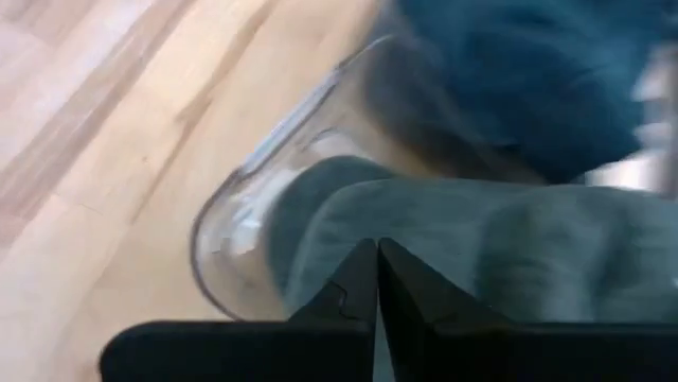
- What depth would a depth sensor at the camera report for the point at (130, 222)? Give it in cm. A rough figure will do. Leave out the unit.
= 21
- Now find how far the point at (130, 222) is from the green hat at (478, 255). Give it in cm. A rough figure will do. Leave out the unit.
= 20
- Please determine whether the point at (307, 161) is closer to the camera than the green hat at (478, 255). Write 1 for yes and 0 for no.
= 0
